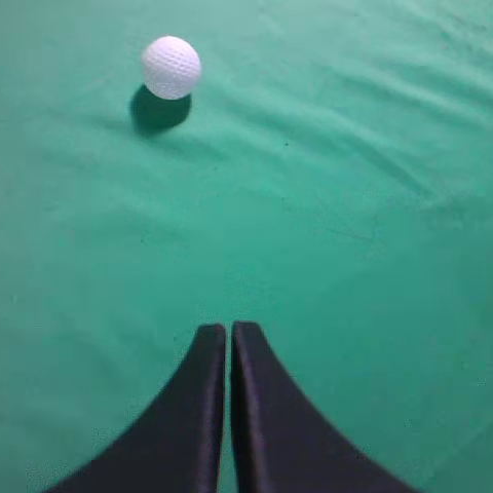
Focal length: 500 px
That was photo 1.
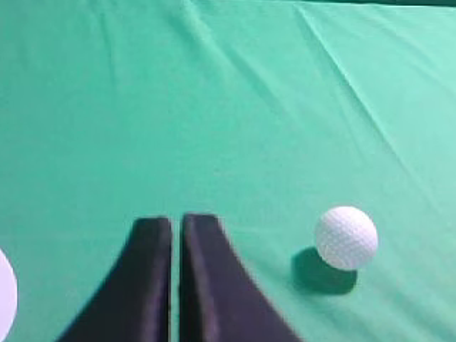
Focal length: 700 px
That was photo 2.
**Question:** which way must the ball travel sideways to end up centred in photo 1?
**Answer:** right

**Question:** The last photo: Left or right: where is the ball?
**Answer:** right

